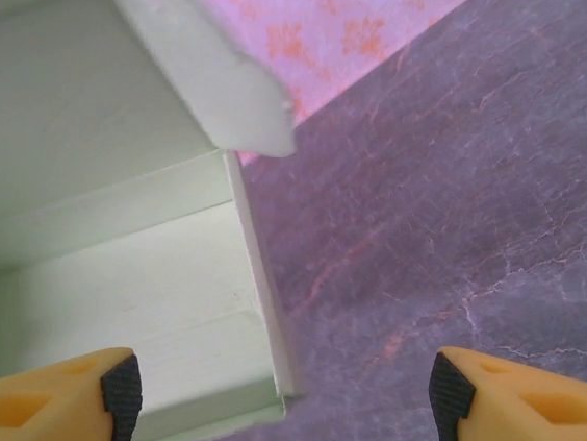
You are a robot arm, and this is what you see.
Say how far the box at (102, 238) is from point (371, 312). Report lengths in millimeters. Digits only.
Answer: 205
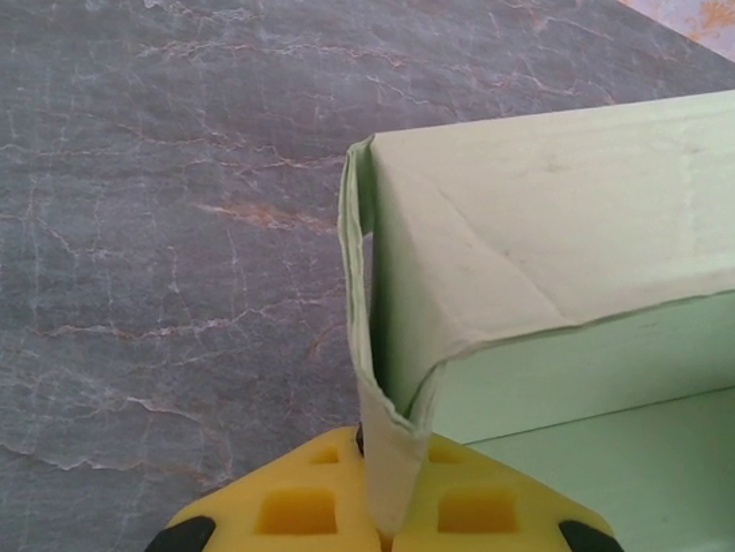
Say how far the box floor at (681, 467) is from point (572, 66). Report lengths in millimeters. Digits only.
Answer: 291
